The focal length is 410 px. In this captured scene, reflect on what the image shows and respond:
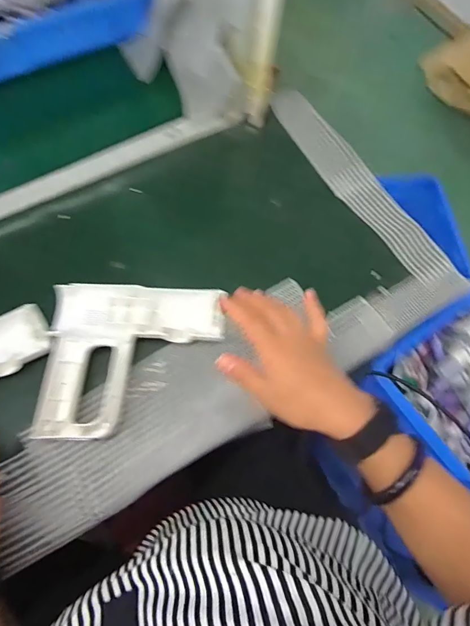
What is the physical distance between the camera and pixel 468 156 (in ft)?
5.590

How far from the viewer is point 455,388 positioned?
623mm

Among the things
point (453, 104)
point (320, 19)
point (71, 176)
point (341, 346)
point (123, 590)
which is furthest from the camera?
point (320, 19)

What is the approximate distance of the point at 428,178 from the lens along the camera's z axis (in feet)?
4.083

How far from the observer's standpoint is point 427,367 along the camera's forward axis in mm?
661

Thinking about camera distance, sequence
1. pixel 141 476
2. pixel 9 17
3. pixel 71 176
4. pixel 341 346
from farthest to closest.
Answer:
pixel 9 17 > pixel 71 176 > pixel 341 346 > pixel 141 476

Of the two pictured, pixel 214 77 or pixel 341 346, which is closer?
pixel 341 346

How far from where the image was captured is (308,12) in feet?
5.867

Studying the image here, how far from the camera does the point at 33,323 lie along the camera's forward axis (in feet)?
1.623

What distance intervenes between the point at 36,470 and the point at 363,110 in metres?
1.980

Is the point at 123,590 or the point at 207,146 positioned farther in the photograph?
the point at 207,146

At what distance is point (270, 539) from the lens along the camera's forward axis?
1.151 feet

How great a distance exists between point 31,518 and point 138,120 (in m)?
0.675

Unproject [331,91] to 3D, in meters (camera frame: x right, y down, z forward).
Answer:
(0.440, -1.021, 1.875)

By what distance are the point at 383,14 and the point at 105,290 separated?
6.429ft

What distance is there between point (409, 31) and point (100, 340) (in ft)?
6.557

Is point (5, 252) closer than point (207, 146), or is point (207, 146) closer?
point (5, 252)

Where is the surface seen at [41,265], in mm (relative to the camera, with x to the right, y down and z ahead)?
(-263, -64, 544)

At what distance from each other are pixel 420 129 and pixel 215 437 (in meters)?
1.837

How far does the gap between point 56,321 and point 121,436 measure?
6.64 inches

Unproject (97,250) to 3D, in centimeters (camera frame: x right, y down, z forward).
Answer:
(-18.8, -8.6, 55.2)

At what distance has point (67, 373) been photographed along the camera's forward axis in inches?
18.50

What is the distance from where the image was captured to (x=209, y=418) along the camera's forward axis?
1.535 ft
